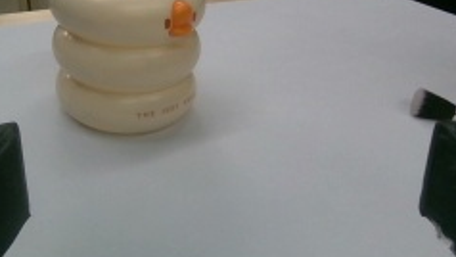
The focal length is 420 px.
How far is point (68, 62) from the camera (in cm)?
26.7
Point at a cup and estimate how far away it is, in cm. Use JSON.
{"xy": [127, 37], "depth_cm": 24.6}
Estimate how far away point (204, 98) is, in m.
0.339
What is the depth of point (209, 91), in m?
0.351
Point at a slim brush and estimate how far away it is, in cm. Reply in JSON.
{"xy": [432, 106], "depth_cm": 33.3}
